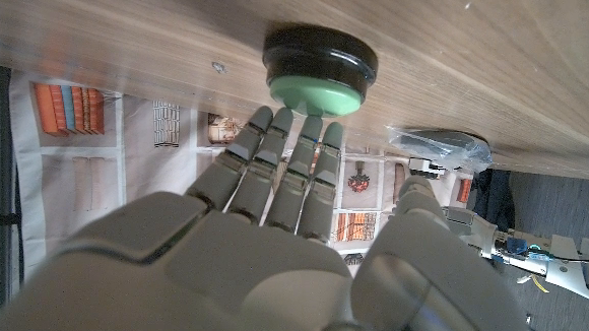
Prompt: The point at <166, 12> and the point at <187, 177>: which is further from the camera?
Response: the point at <187, 177>

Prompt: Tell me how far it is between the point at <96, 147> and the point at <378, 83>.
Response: approximately 731 mm

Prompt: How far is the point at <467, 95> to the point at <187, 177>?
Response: approximately 695 mm

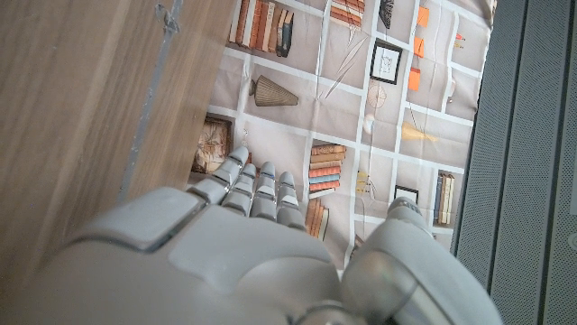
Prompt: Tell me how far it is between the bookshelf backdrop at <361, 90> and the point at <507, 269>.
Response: approximately 1219 mm

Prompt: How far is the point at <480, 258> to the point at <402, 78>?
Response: approximately 1148 mm

